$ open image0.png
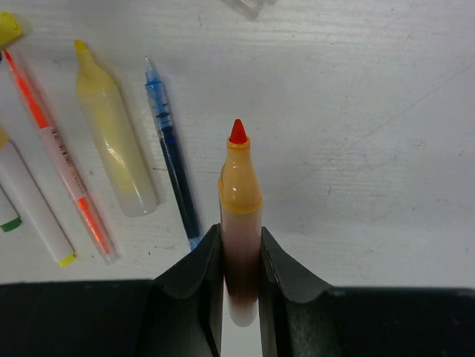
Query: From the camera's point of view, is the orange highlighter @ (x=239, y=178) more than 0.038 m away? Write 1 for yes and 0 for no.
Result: 1
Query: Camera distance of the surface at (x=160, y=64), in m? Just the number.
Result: 0.160
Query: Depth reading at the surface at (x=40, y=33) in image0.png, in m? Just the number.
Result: 0.161
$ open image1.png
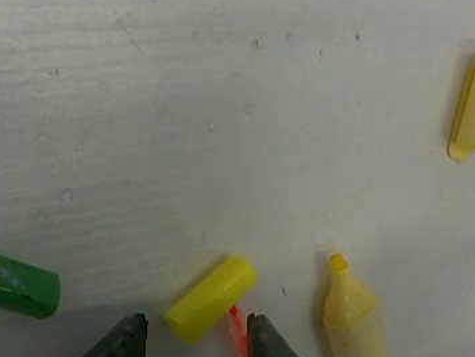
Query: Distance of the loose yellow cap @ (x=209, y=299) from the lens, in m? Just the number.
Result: 0.158
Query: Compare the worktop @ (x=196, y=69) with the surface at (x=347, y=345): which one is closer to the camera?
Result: worktop @ (x=196, y=69)
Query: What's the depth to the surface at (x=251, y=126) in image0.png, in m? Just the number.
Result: 0.167
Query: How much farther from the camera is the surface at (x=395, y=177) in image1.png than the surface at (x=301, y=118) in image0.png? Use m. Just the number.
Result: 0.049
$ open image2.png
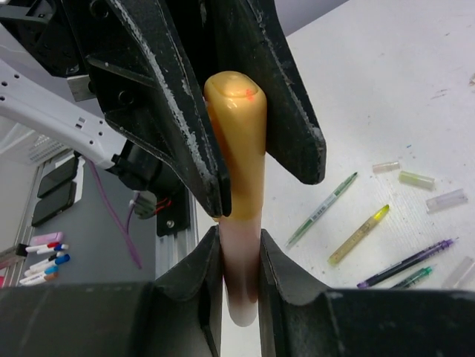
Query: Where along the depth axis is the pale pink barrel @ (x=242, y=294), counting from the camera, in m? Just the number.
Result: 0.118
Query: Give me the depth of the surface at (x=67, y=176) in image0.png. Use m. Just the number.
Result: 0.187
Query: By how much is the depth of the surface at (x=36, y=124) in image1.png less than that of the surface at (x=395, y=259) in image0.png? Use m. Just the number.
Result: 0.055
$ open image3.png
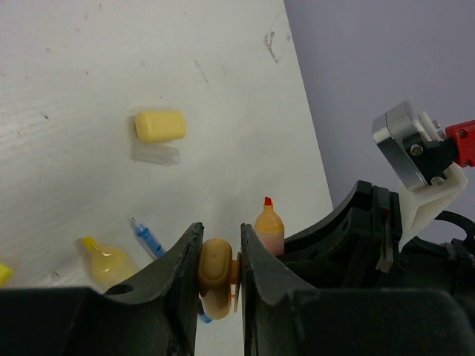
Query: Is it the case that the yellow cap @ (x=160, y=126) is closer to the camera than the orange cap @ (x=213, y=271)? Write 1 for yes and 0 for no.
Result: 0
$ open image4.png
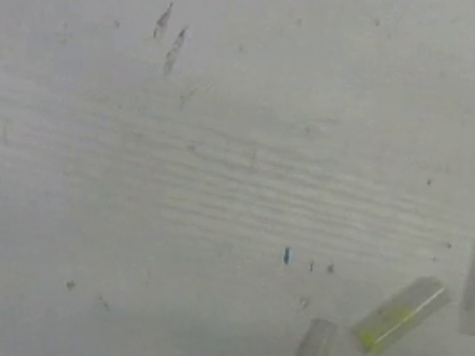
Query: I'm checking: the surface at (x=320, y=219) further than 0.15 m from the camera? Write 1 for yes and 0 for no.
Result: 1
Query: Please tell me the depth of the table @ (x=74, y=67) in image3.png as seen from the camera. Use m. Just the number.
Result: 0.185
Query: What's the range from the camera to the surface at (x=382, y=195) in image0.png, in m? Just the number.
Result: 0.173
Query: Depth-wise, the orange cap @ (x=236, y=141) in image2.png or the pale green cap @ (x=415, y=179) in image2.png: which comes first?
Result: orange cap
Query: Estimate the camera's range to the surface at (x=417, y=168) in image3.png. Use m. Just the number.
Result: 0.146
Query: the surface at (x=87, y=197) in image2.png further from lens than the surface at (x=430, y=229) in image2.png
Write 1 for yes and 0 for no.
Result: 1
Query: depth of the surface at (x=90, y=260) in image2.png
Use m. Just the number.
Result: 0.599
